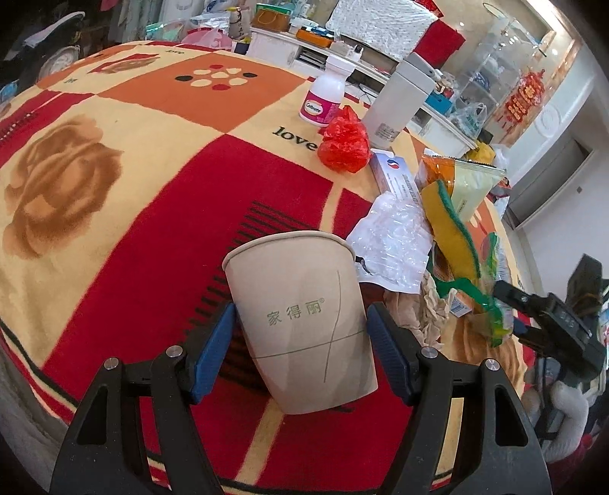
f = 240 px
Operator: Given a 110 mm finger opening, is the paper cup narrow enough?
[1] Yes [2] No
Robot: 1
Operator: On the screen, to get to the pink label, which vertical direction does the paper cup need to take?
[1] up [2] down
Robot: 1
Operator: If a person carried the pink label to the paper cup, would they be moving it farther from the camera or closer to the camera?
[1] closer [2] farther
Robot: 1
